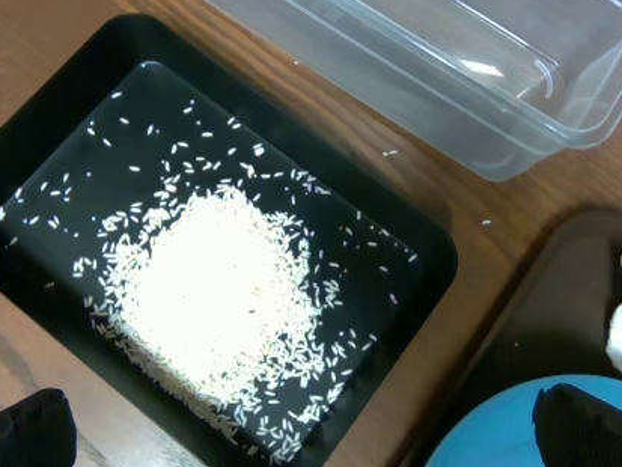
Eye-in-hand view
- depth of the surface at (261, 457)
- 29.4 cm
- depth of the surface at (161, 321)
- 30.7 cm
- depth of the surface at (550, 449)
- 8.7 cm
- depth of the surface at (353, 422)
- 28.4 cm
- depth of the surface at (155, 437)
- 29.4 cm
